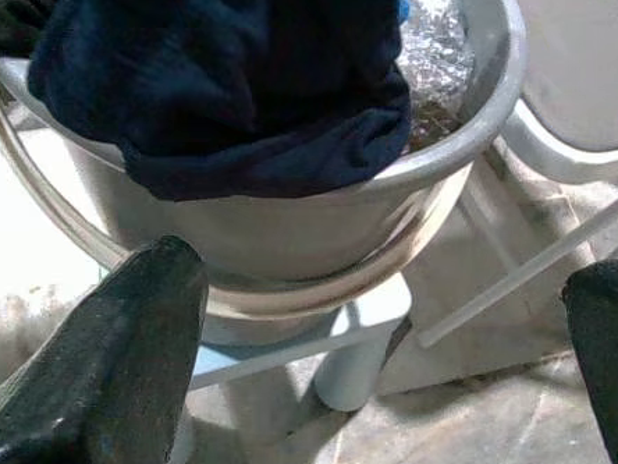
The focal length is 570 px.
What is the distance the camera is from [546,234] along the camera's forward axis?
107.8 cm

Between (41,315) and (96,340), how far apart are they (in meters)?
0.858

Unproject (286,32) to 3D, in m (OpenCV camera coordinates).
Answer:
(-0.009, -0.076, 0.224)

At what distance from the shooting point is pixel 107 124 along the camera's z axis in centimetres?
23.3

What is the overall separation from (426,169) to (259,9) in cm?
12.0

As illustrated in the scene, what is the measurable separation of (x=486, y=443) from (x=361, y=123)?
0.735 m

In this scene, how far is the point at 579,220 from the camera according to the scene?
3.654 ft

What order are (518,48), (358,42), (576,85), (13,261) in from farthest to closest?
(13,261)
(576,85)
(518,48)
(358,42)

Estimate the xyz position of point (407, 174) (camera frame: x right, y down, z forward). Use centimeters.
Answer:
(4.9, -2.8, 28.3)

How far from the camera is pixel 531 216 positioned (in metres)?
1.096

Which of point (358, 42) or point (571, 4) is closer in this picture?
point (358, 42)

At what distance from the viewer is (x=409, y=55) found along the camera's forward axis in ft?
1.237

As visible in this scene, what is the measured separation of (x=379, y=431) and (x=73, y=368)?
82.2cm

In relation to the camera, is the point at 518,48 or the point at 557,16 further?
the point at 557,16

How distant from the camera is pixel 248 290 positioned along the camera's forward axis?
386mm

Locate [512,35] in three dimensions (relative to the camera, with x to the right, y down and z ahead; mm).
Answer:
(131, -126, 366)

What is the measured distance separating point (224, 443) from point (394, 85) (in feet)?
2.141

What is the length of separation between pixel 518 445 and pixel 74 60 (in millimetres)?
845

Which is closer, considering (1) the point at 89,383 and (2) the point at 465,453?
(1) the point at 89,383

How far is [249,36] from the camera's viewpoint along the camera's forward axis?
0.708 ft

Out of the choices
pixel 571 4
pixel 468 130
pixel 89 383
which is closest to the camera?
pixel 89 383

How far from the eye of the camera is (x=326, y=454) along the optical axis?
2.608 feet

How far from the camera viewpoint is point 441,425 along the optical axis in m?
0.844
